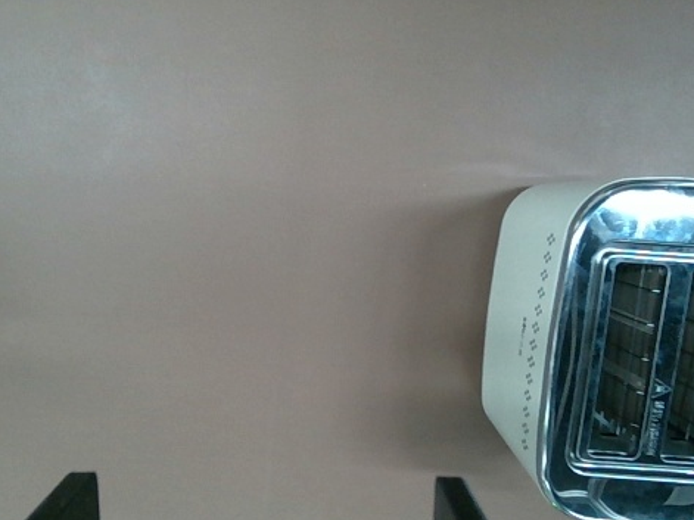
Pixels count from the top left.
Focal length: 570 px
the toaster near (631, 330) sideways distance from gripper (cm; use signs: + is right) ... 25.2
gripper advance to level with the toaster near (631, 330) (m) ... 0.254
